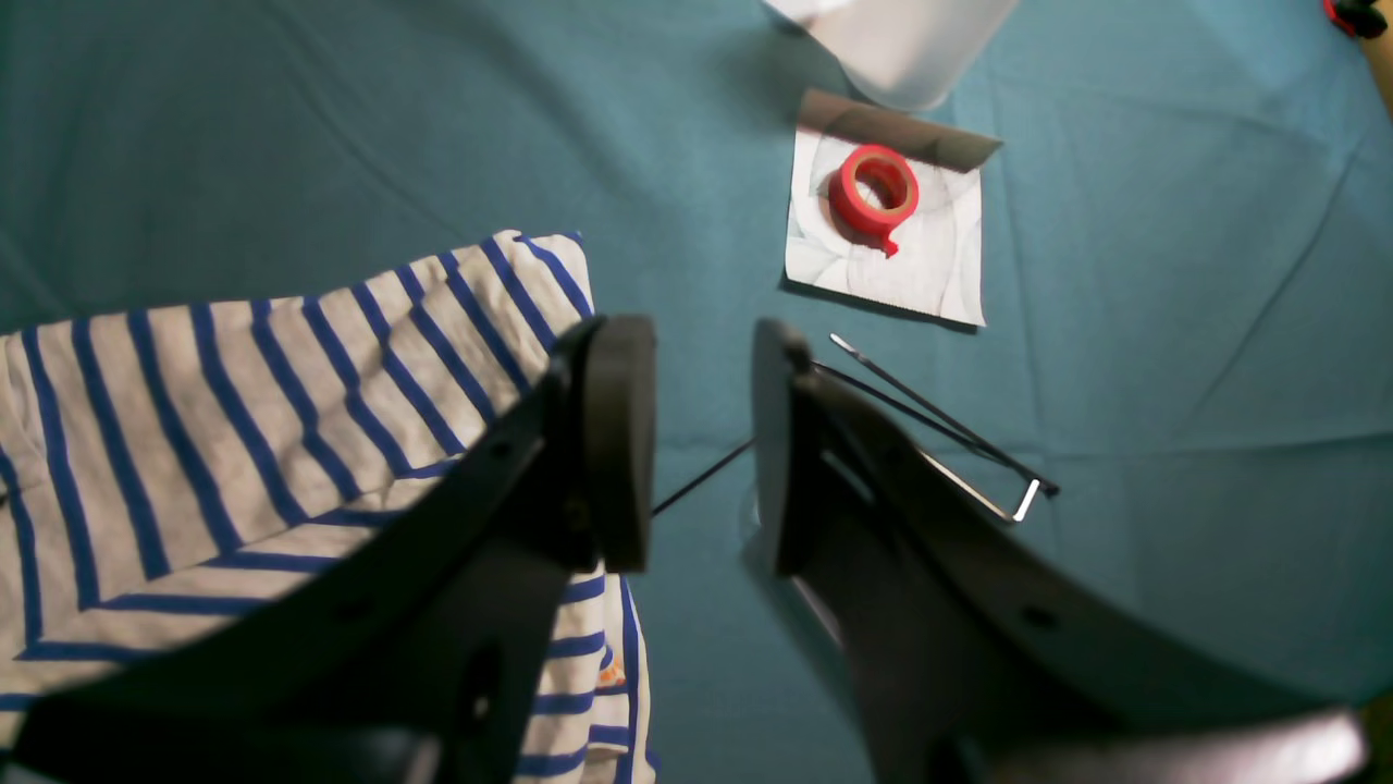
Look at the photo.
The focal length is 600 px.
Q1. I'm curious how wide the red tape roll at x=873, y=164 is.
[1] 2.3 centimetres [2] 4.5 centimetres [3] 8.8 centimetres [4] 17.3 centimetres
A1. [2]

